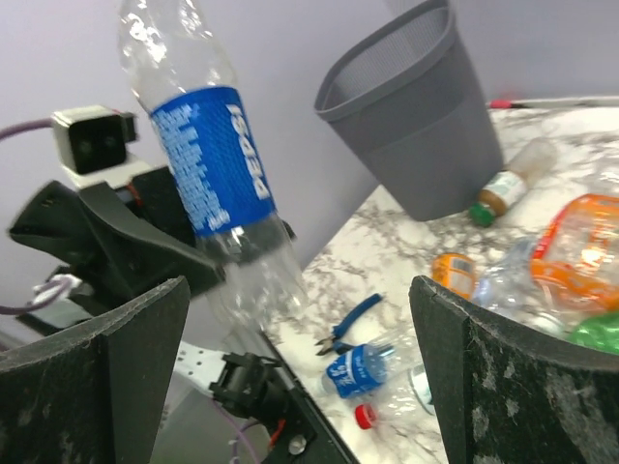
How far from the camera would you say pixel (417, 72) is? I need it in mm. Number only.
512
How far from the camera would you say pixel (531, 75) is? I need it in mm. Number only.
746
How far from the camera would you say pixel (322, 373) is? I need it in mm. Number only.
659
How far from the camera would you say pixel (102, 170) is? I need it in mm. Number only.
280
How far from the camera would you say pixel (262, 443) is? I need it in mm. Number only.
640
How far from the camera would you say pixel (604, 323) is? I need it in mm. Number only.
394
